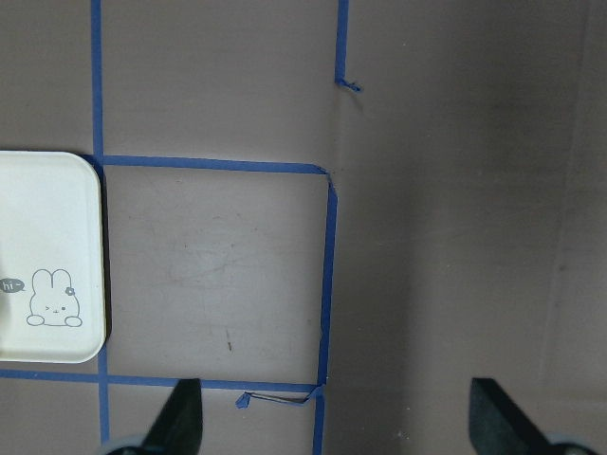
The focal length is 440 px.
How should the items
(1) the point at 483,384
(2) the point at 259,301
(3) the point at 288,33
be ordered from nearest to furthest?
1. (1) the point at 483,384
2. (3) the point at 288,33
3. (2) the point at 259,301

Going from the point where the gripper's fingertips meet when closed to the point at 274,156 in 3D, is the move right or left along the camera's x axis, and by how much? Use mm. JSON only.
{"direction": "left", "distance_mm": 44}

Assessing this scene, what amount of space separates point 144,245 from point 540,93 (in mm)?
428

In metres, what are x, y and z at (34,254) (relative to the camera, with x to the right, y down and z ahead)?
(-0.285, 0.026, 0.461)

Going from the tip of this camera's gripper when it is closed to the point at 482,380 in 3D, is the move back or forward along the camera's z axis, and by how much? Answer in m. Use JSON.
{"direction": "back", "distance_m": 0.020}

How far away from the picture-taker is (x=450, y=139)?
1.447 feet

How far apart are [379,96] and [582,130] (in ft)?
0.678

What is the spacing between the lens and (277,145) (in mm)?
443

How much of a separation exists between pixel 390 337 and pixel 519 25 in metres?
0.339

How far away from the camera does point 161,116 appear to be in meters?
0.439

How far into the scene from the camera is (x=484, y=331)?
1.547 feet

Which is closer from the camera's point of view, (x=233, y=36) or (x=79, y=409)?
(x=233, y=36)

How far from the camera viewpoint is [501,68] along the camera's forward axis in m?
0.430

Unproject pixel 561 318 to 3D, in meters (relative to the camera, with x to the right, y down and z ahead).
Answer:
(0.273, 0.095, 0.469)

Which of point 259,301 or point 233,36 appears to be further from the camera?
point 259,301

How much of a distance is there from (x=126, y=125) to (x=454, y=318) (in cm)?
39.4

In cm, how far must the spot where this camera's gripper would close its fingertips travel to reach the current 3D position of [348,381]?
34.1

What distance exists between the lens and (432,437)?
1.611 ft

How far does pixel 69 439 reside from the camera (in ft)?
1.623

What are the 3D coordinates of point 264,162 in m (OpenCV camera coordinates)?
(-0.042, -0.068, 0.445)

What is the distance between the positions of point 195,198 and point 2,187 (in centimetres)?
19.9

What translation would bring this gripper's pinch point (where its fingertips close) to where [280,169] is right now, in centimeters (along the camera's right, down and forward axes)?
(-3.8, -11.9, 28.6)

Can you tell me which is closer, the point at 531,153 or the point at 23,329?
the point at 531,153

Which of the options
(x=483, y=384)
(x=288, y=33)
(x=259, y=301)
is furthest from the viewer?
(x=259, y=301)

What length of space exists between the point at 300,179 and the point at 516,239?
23.2cm

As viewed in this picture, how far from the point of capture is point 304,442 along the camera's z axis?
0.493m

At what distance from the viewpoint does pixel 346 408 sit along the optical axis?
486 mm
